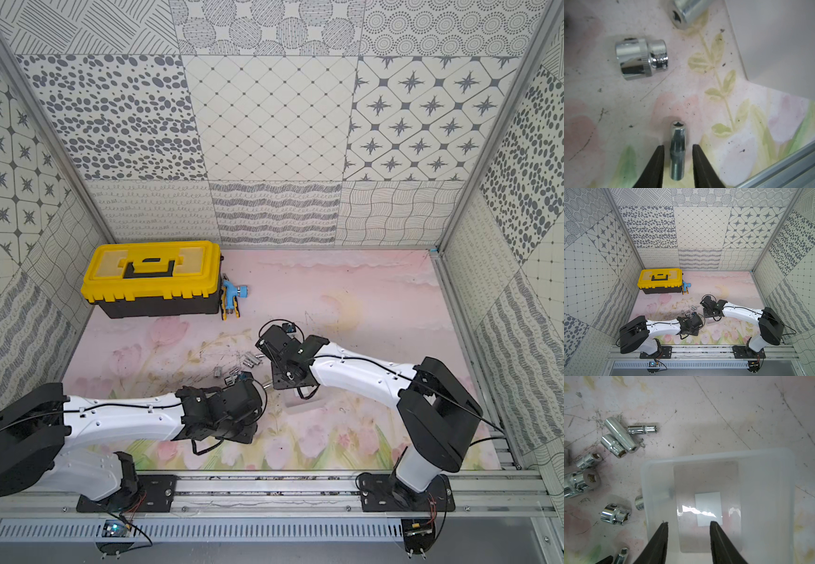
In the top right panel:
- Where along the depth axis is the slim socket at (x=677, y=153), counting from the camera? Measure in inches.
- 3.6 inches
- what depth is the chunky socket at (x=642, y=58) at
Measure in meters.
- 0.060 meters
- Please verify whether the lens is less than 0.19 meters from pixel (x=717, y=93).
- yes
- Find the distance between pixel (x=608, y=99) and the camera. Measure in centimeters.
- 7.6 centimeters
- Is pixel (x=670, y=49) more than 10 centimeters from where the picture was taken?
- no
